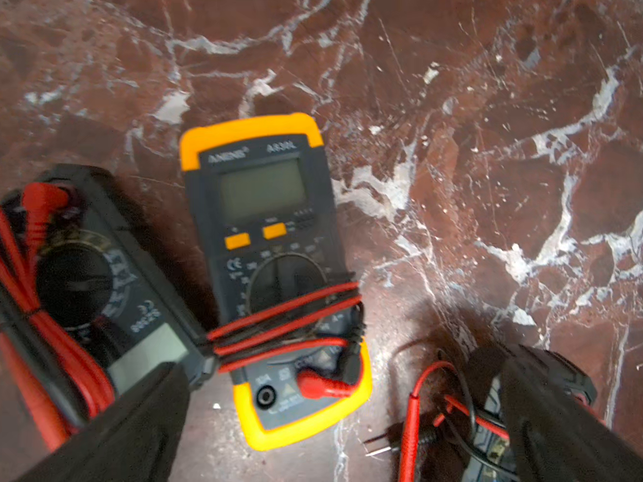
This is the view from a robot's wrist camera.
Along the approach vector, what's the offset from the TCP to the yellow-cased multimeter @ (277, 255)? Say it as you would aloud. Six centimetres
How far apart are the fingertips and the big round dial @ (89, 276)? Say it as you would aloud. Thirteen centimetres
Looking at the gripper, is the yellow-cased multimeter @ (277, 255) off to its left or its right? Left
